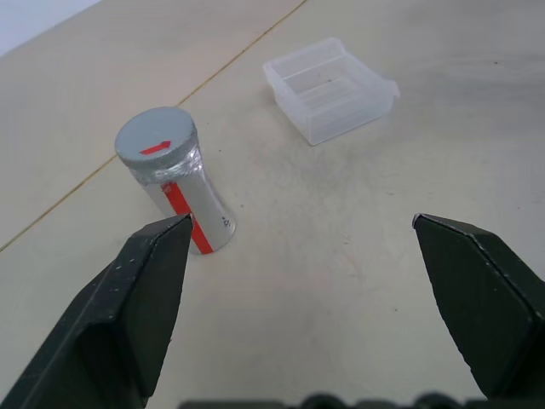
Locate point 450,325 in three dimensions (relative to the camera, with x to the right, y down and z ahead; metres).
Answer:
(0.045, 0.031, 0.085)

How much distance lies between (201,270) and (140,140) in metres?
0.108

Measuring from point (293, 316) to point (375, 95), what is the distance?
0.217m

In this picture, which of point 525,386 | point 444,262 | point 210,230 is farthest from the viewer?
point 210,230

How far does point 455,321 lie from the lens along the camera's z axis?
0.082 meters

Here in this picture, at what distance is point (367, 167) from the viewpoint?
29.0 cm

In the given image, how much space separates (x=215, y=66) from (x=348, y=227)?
284 mm

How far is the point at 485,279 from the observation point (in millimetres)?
70

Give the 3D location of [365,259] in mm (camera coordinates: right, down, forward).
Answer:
(66, 38, 240)

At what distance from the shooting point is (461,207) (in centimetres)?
25.3

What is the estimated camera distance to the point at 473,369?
0.075 m

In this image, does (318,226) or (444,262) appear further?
(318,226)

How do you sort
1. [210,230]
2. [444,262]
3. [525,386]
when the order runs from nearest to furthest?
[525,386]
[444,262]
[210,230]

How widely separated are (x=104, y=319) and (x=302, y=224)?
0.703 feet

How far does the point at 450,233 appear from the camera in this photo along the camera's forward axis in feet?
0.273

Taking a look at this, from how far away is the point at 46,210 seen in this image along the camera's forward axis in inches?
12.41

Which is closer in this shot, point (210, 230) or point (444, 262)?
point (444, 262)

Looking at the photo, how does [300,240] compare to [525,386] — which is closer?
[525,386]

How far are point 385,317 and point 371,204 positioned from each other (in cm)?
9.1

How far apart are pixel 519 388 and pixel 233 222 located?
0.731 feet

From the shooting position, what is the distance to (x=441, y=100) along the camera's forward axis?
32.5 cm

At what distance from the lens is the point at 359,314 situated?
21.6 centimetres

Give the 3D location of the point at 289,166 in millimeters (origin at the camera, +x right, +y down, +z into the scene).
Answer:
(16, -35, 304)
